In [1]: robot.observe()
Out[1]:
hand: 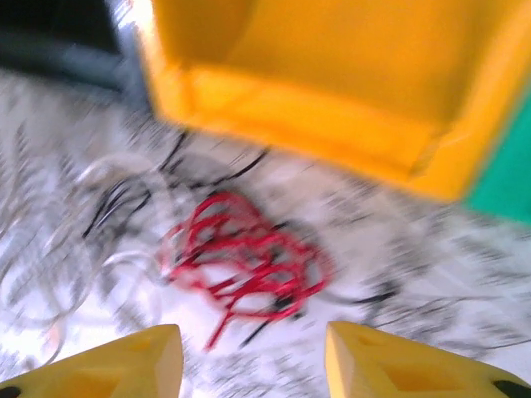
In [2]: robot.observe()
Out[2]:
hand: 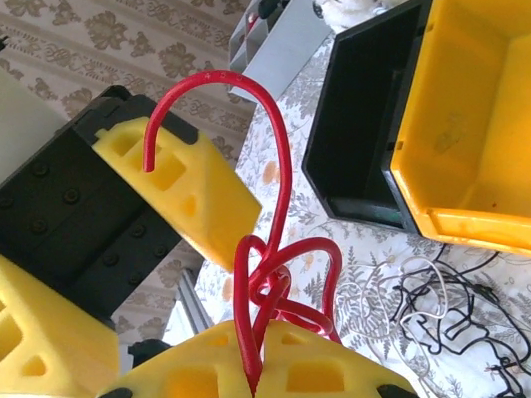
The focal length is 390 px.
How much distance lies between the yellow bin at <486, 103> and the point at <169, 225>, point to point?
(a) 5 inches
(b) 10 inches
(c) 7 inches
b
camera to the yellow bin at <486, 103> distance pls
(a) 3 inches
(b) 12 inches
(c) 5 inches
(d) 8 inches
b
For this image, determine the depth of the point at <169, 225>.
7 inches
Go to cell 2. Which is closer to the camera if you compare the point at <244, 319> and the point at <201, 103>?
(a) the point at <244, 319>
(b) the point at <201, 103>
a
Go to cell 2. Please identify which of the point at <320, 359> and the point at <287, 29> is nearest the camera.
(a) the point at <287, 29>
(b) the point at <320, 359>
b
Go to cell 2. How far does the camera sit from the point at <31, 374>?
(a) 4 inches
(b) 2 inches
a
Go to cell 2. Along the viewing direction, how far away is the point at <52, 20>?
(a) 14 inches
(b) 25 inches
b
